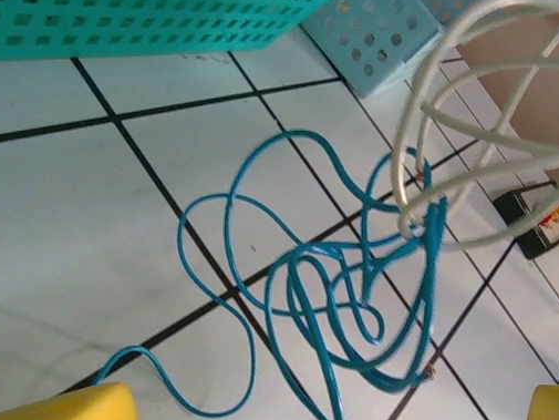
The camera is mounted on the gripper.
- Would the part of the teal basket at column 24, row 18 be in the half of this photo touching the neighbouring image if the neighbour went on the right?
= no
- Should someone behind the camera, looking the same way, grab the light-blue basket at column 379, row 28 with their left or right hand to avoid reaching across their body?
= right
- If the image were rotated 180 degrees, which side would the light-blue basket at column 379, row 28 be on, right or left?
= left
